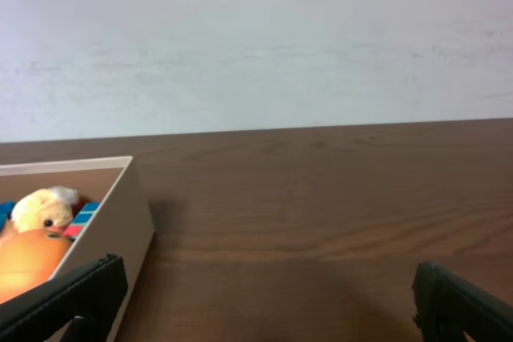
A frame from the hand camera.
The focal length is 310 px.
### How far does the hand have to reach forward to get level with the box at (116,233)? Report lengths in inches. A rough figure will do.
I'd say 6 in.

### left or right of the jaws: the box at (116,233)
Looks like left.

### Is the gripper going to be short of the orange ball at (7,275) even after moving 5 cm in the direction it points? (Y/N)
Y

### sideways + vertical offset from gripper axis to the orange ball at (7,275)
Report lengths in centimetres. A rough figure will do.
The gripper should go 19 cm to the left and 9 cm down.

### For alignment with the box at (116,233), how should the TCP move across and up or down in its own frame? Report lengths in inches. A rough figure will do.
To line the gripper up with the box at (116,233) in its own frame, it should move 5 in to the left and 4 in down.

